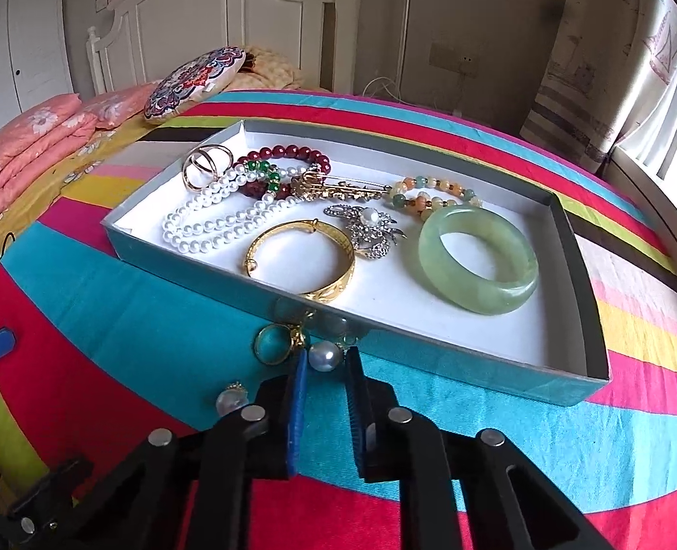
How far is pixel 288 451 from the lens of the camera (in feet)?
0.217

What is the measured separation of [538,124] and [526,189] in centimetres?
67.1

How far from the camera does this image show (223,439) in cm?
6.3

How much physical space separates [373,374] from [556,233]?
0.182 meters

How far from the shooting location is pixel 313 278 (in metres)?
0.162

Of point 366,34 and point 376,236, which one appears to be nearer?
point 376,236

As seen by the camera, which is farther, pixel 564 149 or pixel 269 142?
pixel 564 149

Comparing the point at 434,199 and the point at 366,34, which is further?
the point at 366,34

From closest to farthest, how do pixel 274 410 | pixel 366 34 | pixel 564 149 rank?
pixel 274 410 → pixel 564 149 → pixel 366 34

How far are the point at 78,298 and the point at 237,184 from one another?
13.9cm

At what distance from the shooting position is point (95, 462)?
0.271ft

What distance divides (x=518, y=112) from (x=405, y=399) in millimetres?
1168

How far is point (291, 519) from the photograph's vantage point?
0.085m

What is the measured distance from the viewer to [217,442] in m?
0.062

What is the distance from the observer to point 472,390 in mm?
125

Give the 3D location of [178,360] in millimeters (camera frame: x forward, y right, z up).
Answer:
(125, -77, -41)

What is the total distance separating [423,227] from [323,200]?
77 mm

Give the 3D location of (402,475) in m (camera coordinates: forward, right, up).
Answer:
(0.061, 0.016, -0.050)

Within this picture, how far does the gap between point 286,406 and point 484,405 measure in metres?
0.095

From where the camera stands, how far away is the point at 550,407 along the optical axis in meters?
0.117

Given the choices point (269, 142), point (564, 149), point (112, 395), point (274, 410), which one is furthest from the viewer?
point (564, 149)

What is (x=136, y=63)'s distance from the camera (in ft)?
3.238

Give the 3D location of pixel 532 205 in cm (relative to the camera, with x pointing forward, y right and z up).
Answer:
(21.3, 16.6, 6.0)
